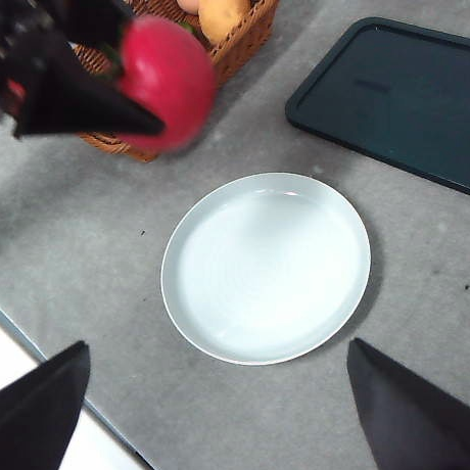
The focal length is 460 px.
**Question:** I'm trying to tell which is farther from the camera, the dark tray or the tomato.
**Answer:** dark tray

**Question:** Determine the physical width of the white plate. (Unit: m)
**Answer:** 0.183

